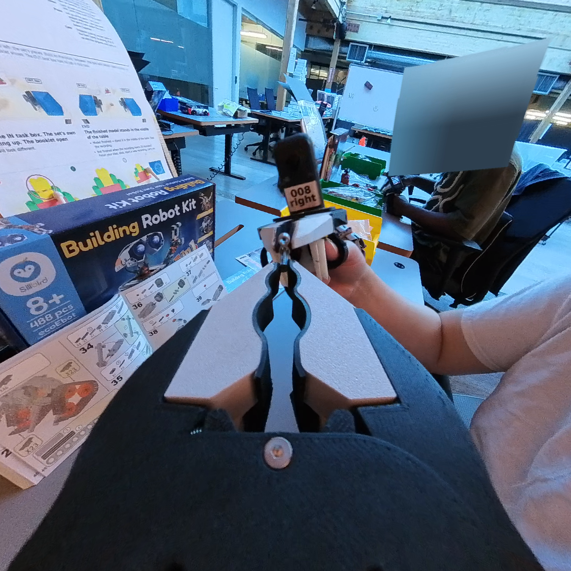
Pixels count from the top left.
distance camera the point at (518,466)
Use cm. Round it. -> 27cm
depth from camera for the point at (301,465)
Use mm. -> 48mm
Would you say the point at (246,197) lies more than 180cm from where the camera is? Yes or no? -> no
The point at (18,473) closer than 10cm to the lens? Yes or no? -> no
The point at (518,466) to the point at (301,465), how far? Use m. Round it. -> 0.38m
